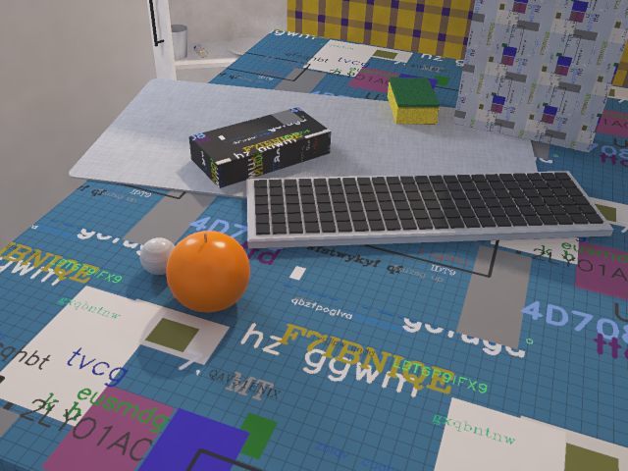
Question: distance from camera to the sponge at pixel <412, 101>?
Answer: 96.3 cm, roughly.

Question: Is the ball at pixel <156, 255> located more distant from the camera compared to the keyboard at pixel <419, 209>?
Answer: no

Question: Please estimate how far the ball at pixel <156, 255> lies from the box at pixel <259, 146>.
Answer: ~24.0 cm

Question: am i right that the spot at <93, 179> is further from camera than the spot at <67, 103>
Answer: no

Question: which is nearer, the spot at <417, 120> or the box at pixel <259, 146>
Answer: The nearer one is the box at pixel <259, 146>.

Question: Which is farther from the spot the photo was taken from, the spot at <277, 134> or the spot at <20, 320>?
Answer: The spot at <277, 134> sits farther back.

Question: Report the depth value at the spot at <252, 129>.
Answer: 87.4 cm or so.

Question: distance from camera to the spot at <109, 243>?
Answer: Around 73.0 cm.

